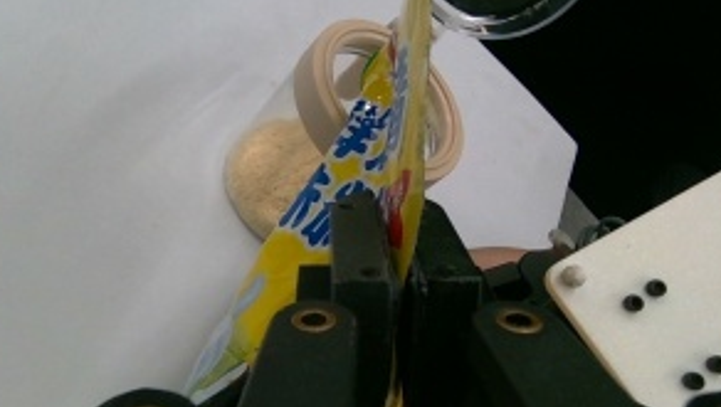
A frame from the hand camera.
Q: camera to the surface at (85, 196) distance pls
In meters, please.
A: Depth: 0.228 m.
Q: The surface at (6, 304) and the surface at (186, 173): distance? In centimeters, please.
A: Roughly 9.9 cm.
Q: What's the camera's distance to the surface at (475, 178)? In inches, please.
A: 15.8 in.
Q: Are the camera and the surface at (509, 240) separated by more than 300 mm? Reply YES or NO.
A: YES
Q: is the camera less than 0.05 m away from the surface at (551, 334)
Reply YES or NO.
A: NO
